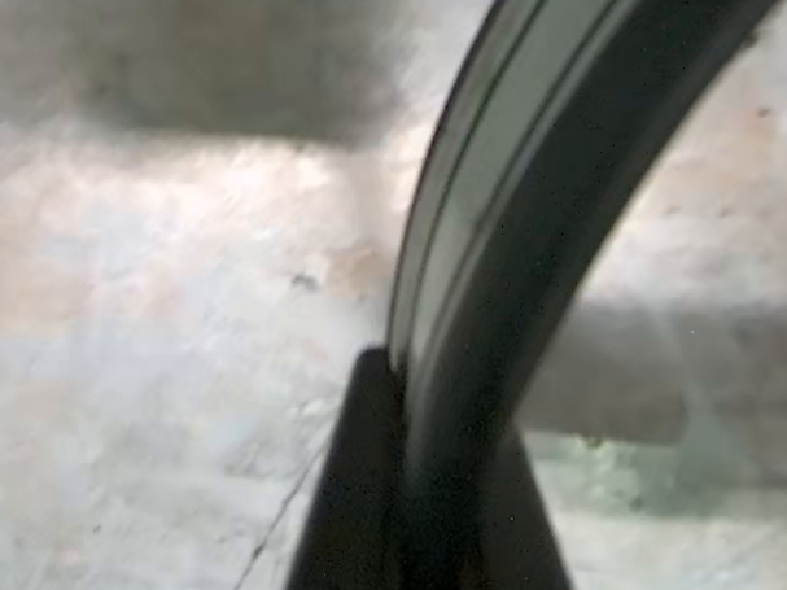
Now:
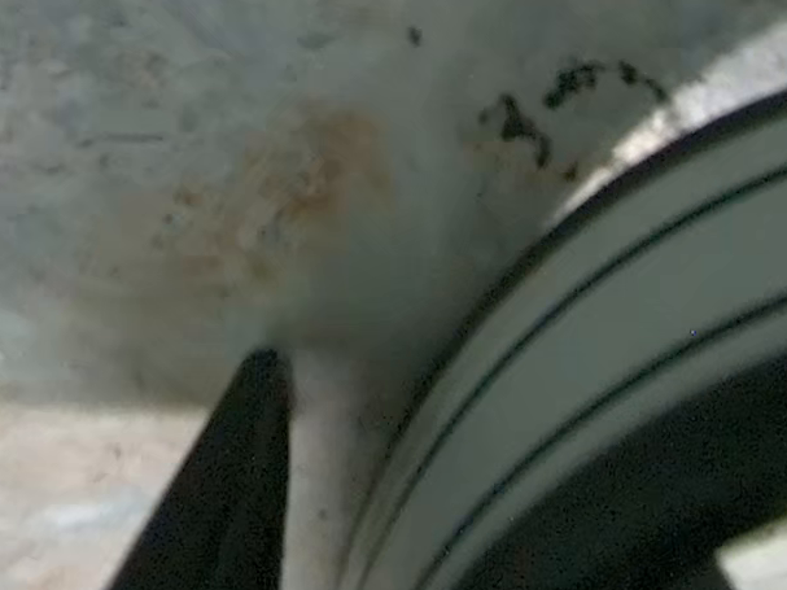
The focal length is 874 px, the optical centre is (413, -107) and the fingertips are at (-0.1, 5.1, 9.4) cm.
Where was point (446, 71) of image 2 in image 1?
out of view
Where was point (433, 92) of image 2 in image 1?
out of view
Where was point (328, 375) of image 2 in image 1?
[318, 4]
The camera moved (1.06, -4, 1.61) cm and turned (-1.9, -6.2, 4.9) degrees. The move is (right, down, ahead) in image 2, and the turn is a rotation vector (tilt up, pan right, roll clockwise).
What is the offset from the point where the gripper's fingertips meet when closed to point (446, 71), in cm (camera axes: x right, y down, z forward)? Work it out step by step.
In image 1: out of view, so can't triangulate
Depth ≈ 8.7 cm
Right of the camera = (x − centre x) × depth / focal length = (446 − 413) × 8.7 / 874 = 0.3 cm
Down from the camera = (y − centre y) × depth / focal length = (71 − (-107)) × 8.7 / 874 = 1.8 cm
From the fingertips = (right, down, depth) − fingertips = (0.3, 1.8, 8.7) − (-0.1, 5.1, 9.4) = (0.4, -3.3, -0.7) cm
Would closing now pinch that exact spot? no
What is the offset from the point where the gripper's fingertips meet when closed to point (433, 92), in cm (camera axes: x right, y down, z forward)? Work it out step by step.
In image 1: out of view, so can't triangulate
Depth ≈ 8.7 cm
Right of the camera = (x − centre x) × depth / focal length = (433 − 413) × 8.7 / 874 = 0.2 cm
Down from the camera = (y − centre y) × depth / focal length = (92 − (-107)) × 8.7 / 874 = 2.0 cm
From the fingertips = (right, down, depth) − fingertips = (0.2, 2.0, 8.7) − (-0.1, 5.1, 9.4) = (0.3, -3.1, -0.7) cm
Would closing now pinch that exact spot? no
